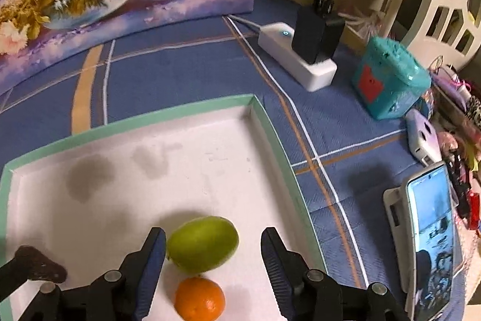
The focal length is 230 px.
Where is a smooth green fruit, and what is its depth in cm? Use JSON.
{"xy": [203, 243], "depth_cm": 14.2}
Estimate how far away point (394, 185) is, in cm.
18.9
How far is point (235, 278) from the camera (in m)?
0.162
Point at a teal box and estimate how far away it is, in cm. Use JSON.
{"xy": [390, 79], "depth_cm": 17.6}
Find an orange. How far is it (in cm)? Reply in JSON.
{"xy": [199, 303], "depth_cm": 12.9}
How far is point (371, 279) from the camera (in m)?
0.152
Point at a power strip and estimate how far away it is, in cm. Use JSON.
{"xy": [275, 37], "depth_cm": 25.1}
